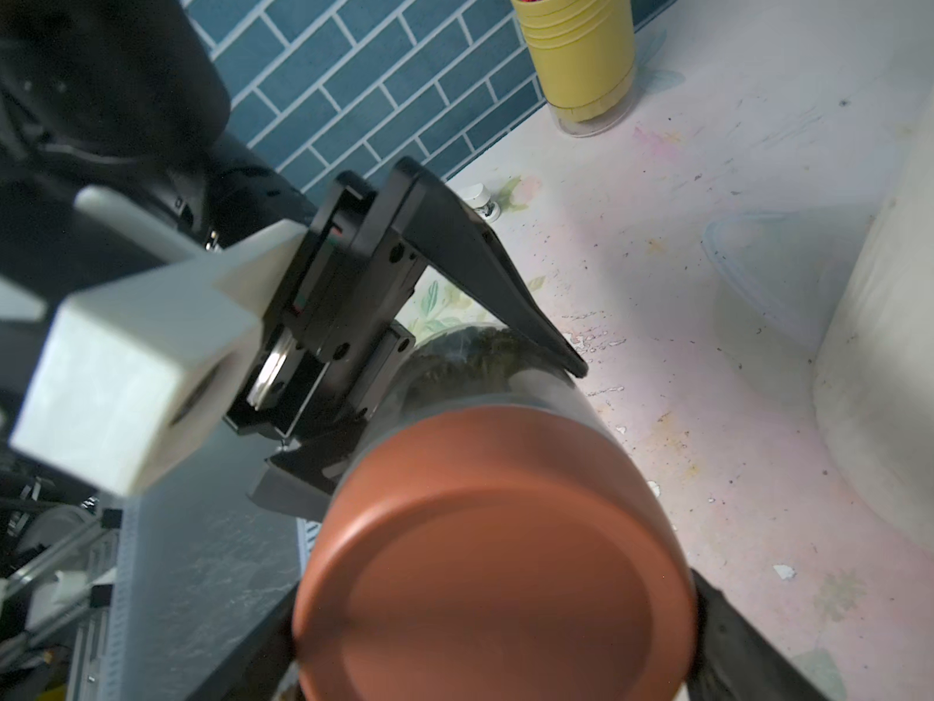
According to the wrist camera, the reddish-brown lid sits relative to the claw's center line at 2.1 cm up.
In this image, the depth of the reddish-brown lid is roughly 7.4 cm.
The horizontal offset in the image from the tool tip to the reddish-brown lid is 0.1 cm to the right.
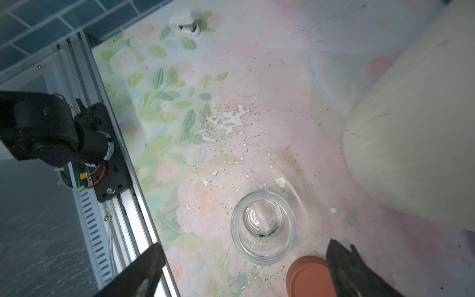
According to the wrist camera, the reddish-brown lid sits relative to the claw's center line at 19.1 cm down.
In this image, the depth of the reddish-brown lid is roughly 26.0 cm.
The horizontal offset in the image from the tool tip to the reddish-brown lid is 10.7 cm to the right.
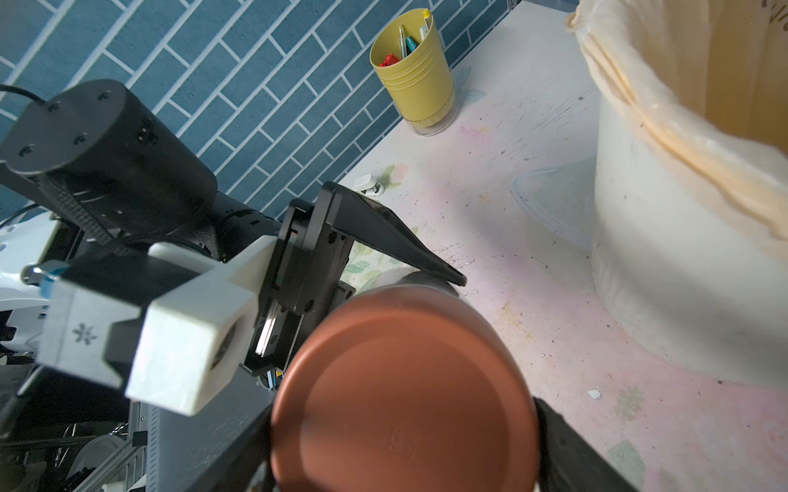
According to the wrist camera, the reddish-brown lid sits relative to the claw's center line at 1.9 cm up.
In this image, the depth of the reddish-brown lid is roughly 7.6 cm.
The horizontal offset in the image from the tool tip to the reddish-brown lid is 0.1 cm to the right.
